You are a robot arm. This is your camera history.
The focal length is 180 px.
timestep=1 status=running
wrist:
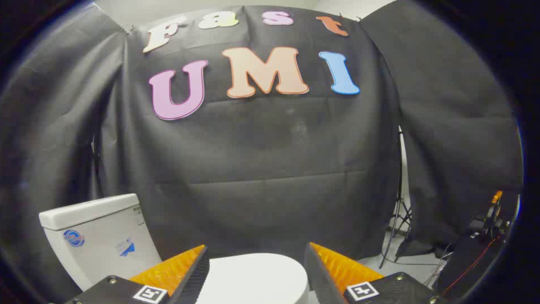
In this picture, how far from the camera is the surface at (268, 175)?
Approx. 69.9cm.
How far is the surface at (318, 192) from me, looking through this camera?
Approx. 69.3cm.
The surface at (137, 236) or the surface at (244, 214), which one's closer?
The surface at (137, 236).
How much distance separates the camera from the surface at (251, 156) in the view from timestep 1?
Approx. 71.1cm.
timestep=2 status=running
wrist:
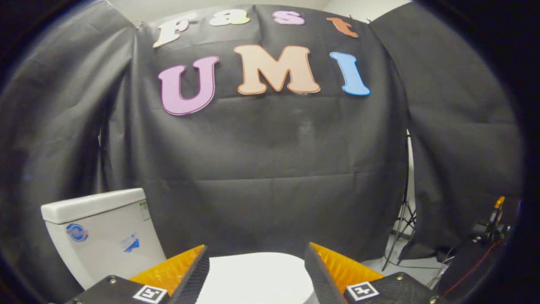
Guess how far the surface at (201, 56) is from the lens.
Approx. 76.8cm.
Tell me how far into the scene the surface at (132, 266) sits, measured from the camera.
Approx. 27.3cm.
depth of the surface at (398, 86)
Approx. 77.9cm.
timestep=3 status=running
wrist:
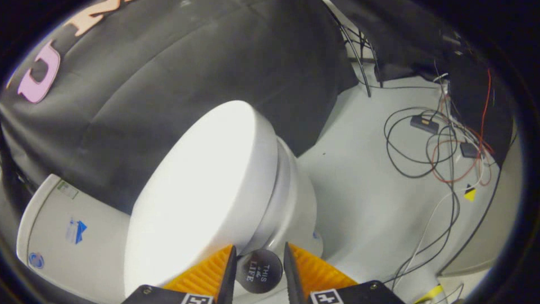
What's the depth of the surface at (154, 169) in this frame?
Approx. 57.9cm.
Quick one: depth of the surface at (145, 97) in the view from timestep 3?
Approx. 44.9cm.
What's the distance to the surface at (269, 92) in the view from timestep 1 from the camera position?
Approx. 74.8cm.
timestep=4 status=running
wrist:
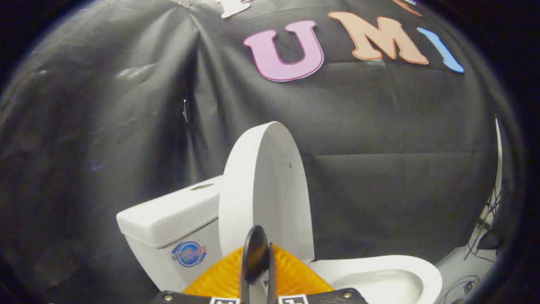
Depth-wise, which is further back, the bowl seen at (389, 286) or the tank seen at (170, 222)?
The bowl.
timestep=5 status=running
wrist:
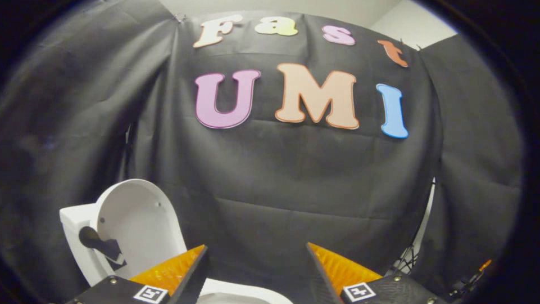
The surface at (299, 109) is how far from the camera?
Approx. 73.0cm.
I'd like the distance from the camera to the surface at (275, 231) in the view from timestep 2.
Approx. 66.2cm.
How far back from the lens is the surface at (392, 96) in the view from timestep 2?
Approx. 75.8cm.
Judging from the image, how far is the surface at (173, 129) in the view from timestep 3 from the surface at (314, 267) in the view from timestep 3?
Approx. 58.4cm.
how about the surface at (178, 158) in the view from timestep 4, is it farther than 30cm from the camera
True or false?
True.
